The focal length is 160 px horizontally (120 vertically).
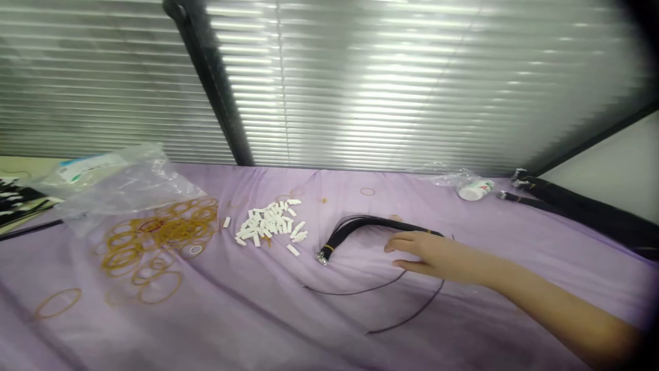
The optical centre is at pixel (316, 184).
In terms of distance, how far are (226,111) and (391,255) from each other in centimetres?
60.2

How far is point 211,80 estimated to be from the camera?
14.61 inches

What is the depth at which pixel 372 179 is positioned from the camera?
0.547 meters

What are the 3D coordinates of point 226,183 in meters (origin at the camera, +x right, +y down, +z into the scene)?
(-0.274, -0.005, 0.493)

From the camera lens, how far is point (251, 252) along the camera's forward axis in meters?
0.319

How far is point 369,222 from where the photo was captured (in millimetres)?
354

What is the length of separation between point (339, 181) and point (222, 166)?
1.368ft

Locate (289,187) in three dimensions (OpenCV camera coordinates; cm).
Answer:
(-8.2, 1.0, 49.1)

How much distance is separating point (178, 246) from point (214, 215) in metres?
0.097

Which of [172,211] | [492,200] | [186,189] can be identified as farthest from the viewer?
[492,200]

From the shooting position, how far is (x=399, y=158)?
561mm

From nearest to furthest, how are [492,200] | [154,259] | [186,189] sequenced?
1. [154,259]
2. [186,189]
3. [492,200]

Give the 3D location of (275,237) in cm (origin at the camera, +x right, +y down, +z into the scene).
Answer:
(-8.8, 14.8, 34.9)

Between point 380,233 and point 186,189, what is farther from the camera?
point 186,189

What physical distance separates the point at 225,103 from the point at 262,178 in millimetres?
280

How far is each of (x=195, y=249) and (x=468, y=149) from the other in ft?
2.741

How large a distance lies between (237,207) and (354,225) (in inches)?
11.53

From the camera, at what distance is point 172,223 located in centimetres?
36.6

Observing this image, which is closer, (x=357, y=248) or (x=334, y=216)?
(x=357, y=248)

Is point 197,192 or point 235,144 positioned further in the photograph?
point 235,144

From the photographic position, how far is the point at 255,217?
385 millimetres

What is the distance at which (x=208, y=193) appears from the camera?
0.454 m

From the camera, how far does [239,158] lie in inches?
21.96
